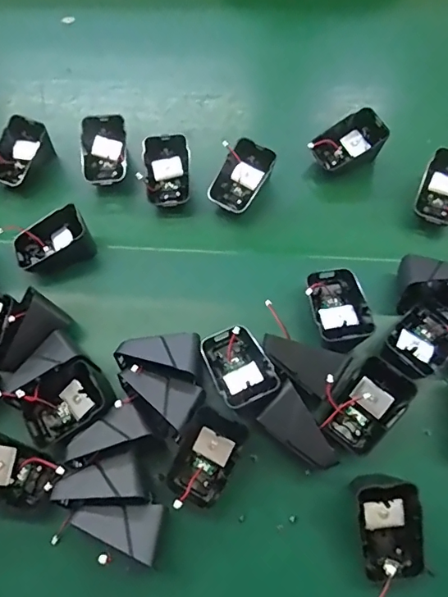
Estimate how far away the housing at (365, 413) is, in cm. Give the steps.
Edges: (390, 366), (336, 443)
Physical size ≈ 7.3 cm
Apparent size = √((390 - 336)² + (443 - 366)²) = 94 px
Focal length ≈ 460 px
Depth = focal length · physical size / apparent size = 460 · 7.3 / 94 = 35.7 cm
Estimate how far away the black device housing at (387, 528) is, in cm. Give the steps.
Edges: (381, 474), (400, 577)
Physical size ≈ 7.4 cm
Apparent size = √((400 - 381)² + (577 - 474)²) = 105 px
Depth = focal length · physical size / apparent size = 460 · 7.4 / 105 = 32.4 cm
